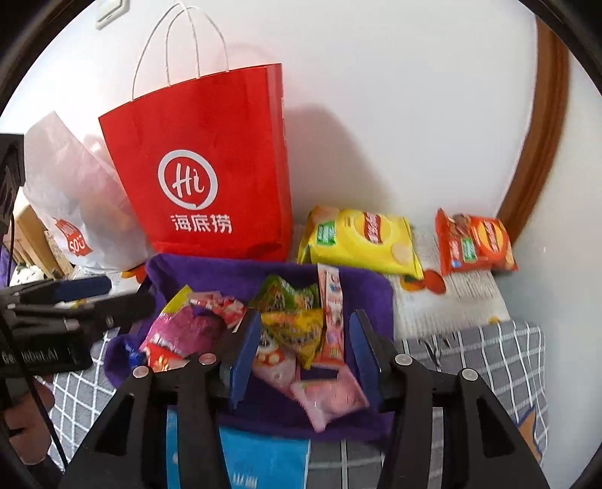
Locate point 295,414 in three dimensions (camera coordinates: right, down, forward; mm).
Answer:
(-10, 166, 202)

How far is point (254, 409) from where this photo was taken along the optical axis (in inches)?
8.02

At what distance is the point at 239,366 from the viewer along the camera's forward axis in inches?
3.00

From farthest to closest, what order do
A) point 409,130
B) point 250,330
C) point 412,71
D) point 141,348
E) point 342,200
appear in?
point 342,200
point 409,130
point 412,71
point 141,348
point 250,330

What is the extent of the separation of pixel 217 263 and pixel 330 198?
21.9 centimetres

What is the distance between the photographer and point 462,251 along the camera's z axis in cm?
32.4

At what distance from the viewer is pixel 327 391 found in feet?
0.641

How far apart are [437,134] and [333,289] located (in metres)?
0.304

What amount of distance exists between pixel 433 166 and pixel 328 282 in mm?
281

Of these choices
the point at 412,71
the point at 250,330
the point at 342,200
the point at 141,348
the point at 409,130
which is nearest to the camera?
the point at 250,330

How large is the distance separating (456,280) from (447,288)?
0.030 metres

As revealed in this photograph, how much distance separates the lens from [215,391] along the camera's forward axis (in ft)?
0.211

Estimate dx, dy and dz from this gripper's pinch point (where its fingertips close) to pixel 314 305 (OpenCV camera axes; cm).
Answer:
(0.9, 2.2, 14.0)

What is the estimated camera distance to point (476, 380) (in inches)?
2.24

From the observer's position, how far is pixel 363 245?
324 millimetres

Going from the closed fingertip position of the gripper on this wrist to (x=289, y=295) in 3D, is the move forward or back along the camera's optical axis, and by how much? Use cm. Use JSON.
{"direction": "forward", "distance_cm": 12.2}

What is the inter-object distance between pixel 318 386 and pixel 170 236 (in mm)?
286

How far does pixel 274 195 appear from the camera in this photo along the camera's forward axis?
24.5cm

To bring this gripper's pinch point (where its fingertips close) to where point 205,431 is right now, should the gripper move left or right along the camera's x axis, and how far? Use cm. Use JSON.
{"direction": "left", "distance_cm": 2.8}

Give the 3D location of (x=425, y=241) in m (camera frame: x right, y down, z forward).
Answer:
(0.226, -0.027, 0.396)

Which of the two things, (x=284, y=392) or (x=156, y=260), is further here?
(x=156, y=260)

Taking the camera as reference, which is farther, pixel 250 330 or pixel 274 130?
pixel 274 130

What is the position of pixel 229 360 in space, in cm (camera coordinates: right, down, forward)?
(-2.8, 3.8, 7.6)

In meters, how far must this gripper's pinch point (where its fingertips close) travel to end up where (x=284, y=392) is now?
0.136

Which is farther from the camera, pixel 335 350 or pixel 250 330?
pixel 335 350

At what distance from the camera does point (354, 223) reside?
343 millimetres

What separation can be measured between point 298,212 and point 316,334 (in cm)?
26.0
